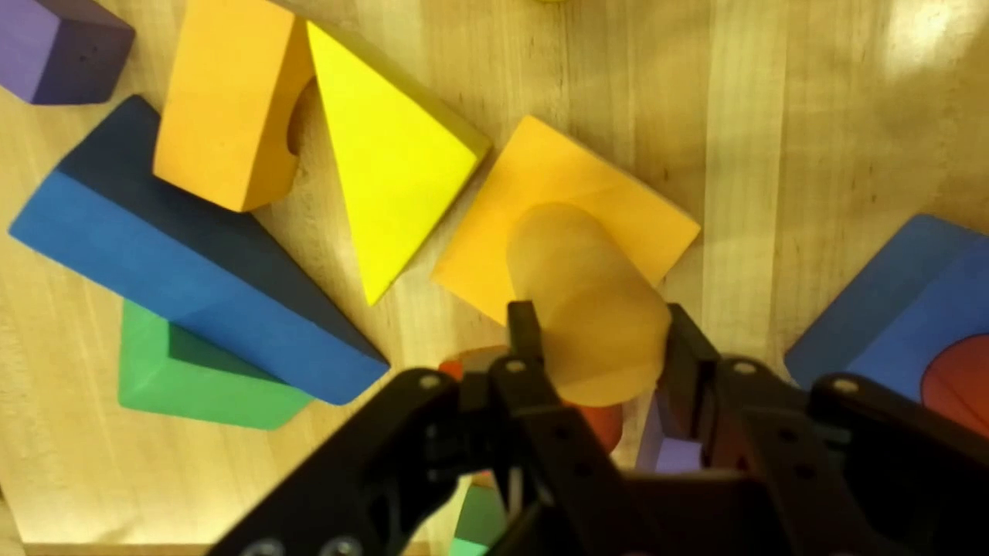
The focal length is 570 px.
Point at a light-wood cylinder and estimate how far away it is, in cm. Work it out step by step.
Position in the image: (603, 313)
Endpoints: (539, 321), (643, 278)
Size in the image = √((643 − 539)² + (321 − 278)²) = 113 px
Physical size ≈ 3.1 cm
Depth = focal length × physical size / size in the image = 570 × 3.1 / 113 = 15.6 cm
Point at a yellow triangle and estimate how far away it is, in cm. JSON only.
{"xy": [410, 151], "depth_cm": 19.6}
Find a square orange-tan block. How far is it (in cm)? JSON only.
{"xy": [547, 171], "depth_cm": 20.7}
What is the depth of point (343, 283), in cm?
26.0
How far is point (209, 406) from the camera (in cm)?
25.1
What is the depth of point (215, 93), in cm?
20.2
